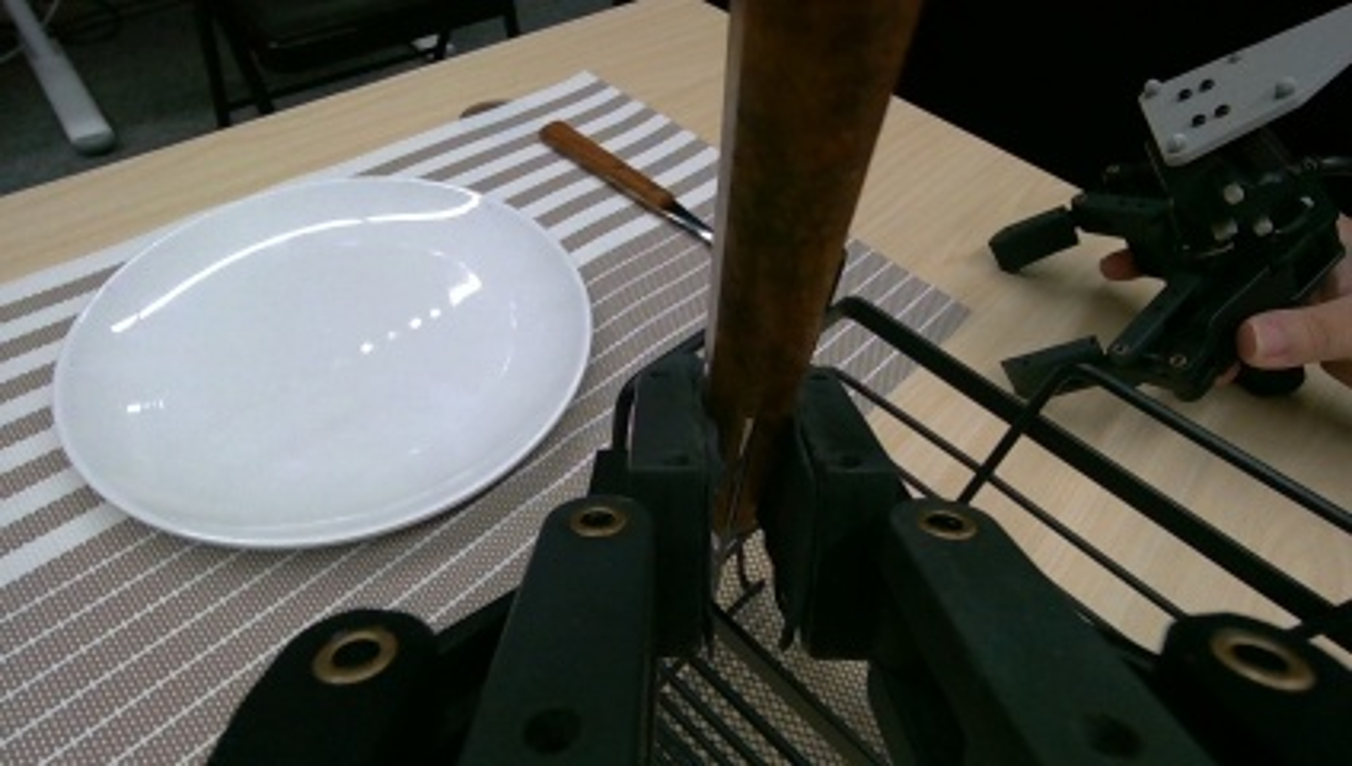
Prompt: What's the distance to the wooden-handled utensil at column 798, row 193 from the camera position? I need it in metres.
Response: 0.059 metres

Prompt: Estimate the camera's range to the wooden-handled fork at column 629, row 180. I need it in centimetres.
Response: 38.1 centimetres

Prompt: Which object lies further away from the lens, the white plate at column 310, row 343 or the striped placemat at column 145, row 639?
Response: the white plate

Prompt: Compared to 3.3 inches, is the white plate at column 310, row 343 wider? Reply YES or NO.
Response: YES

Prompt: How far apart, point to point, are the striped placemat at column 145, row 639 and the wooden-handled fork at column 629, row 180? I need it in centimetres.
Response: 29.1 centimetres

